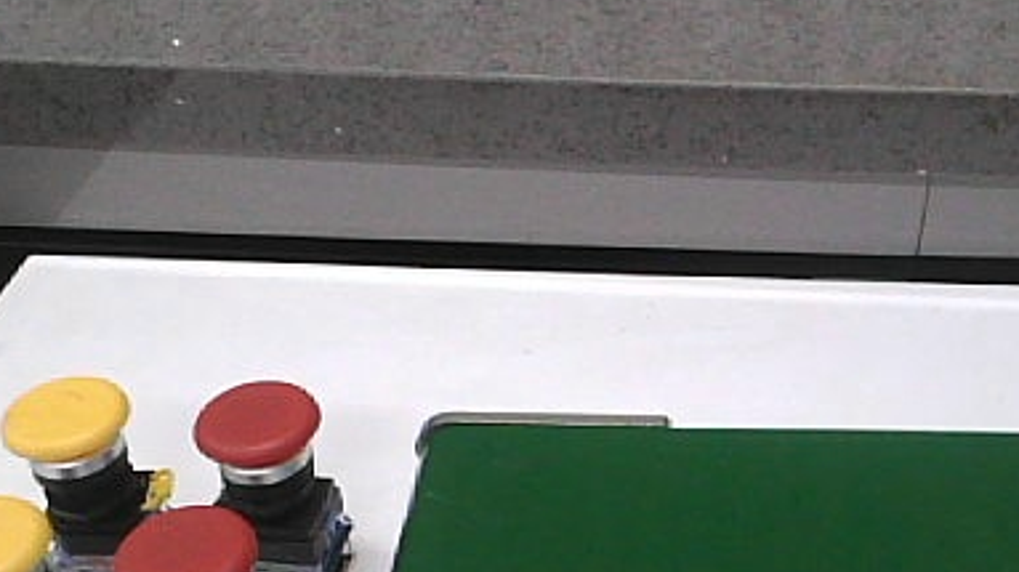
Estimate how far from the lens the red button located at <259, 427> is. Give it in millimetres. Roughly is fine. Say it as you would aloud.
four hundred three millimetres
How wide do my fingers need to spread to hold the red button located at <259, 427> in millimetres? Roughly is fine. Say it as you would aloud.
thirty-seven millimetres
